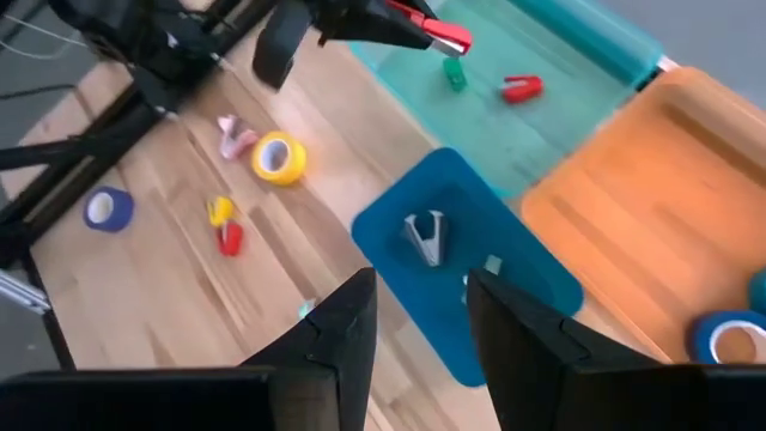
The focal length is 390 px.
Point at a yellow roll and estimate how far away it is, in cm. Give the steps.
Pixel: (280, 151)
Endpoints: (255, 146), (303, 170)
Size in the image = √((303 - 255)² + (170 - 146)²) = 54 px
True size ≈ 6.8 cm
Depth = focal length · true size / size in the image = 390 · 6.8 / 54 = 49.1 cm
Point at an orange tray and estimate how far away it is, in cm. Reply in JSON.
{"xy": [644, 213], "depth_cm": 36.2}
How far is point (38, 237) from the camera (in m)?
0.591
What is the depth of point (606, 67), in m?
0.393
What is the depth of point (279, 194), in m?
0.483
